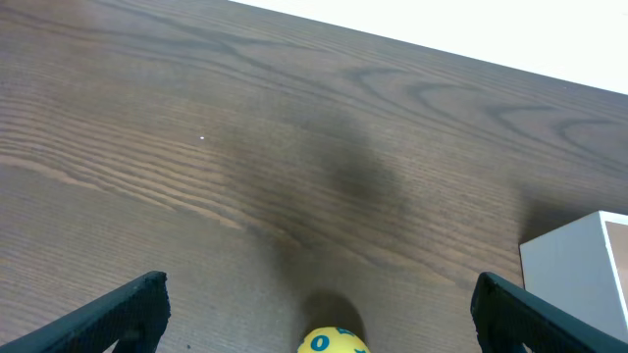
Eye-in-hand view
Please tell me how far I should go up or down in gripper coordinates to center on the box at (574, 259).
11.2 centimetres down

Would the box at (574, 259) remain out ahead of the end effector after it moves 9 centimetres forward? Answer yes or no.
yes

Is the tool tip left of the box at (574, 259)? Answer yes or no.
yes

